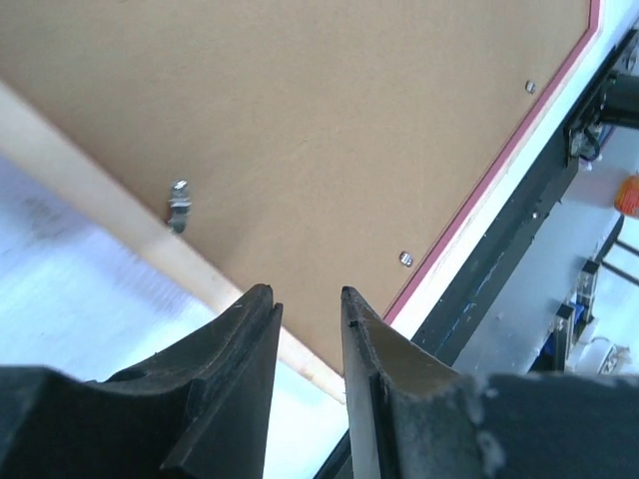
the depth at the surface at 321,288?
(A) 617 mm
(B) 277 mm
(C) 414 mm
B
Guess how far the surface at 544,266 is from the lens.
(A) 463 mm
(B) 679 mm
B
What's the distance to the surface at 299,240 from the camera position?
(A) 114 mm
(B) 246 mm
B
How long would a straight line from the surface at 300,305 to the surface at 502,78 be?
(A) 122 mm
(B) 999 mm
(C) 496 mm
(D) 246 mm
D
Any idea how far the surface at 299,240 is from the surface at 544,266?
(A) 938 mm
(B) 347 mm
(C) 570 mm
C
